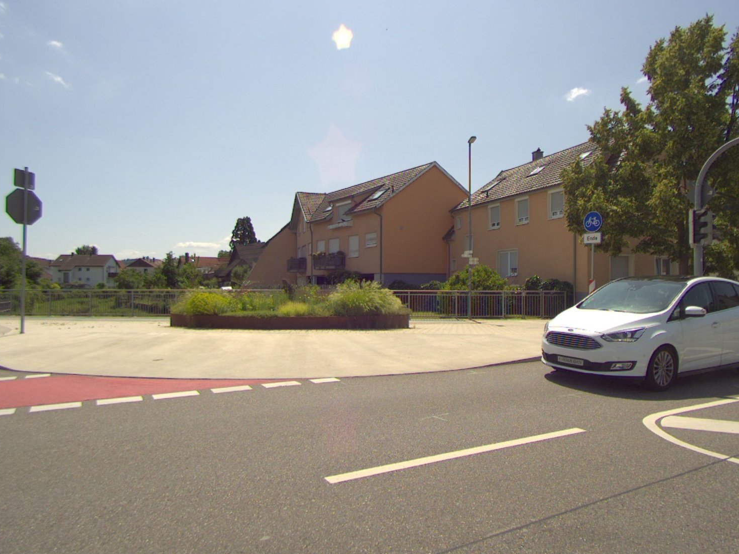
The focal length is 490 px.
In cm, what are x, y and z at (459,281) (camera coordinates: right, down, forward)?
(457, 23, 2524)

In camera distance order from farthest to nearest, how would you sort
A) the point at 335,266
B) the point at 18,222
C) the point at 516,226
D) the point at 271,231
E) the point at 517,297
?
the point at 271,231 → the point at 335,266 → the point at 516,226 → the point at 517,297 → the point at 18,222

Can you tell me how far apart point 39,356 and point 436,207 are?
98.8 feet

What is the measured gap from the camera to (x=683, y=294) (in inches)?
331

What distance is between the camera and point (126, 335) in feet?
35.7

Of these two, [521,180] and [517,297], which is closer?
[517,297]

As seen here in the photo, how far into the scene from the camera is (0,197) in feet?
40.8

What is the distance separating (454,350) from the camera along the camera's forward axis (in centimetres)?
968

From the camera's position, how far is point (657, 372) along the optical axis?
7.14 metres

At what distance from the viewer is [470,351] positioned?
31.6 ft

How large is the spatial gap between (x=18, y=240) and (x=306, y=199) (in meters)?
33.3

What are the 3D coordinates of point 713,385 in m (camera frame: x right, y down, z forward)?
(4.95, 1.50, 7.22)

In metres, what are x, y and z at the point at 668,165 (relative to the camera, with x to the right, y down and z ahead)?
(10.27, -3.69, 17.26)

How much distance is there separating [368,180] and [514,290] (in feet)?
66.0

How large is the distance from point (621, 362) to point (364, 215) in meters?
29.8

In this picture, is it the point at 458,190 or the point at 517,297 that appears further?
the point at 458,190

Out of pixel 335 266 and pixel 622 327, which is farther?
pixel 335 266

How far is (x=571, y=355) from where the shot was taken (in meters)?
7.72

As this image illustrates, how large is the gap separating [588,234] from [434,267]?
21.0 metres

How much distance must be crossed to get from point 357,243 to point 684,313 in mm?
30050

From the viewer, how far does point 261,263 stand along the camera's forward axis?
166 ft

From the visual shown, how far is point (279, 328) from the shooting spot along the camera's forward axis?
12.2 metres

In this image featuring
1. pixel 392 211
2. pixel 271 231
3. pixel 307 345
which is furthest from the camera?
pixel 271 231
